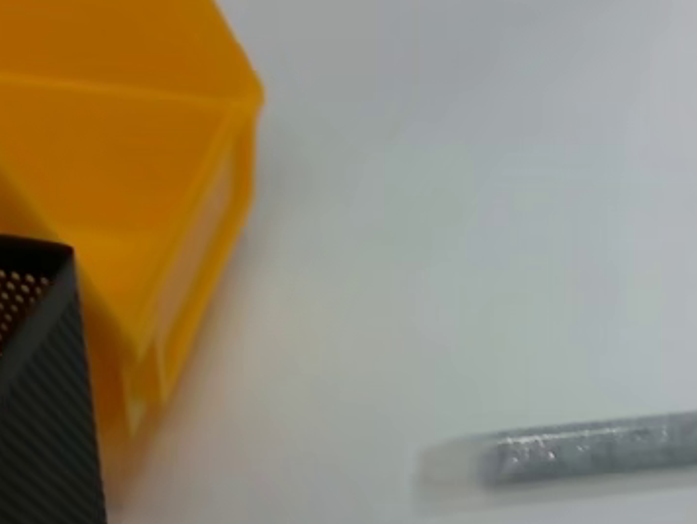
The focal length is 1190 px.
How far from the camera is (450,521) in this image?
1.060ft

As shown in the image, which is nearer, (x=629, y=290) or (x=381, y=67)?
(x=629, y=290)

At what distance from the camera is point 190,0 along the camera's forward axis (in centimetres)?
36.9

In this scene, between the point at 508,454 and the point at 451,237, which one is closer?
the point at 508,454

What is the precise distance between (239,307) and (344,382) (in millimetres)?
50

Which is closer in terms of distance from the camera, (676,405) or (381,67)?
(676,405)

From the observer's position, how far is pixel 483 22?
1.900ft

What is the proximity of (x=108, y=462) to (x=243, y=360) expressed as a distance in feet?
0.193

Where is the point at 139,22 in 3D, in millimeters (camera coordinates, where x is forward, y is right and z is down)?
(373, -65, -75)

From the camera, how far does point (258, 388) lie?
36.3cm

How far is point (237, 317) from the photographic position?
0.390 meters

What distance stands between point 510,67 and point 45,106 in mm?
230

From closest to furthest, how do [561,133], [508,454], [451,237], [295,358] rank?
[508,454], [295,358], [451,237], [561,133]

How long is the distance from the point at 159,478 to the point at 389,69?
26.3 cm

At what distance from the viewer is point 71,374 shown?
9.28 inches

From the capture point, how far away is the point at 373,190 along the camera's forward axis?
0.456 m

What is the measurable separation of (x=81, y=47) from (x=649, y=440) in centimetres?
21.1

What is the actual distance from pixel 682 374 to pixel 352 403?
10.3 centimetres

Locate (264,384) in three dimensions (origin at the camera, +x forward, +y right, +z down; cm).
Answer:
(36.4, -2.6, 3.8)

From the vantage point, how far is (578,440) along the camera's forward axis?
1.111ft

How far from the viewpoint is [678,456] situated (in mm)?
343

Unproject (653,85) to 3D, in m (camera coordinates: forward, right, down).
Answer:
(0.533, 0.129, -0.075)

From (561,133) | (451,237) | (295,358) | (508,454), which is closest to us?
(508,454)
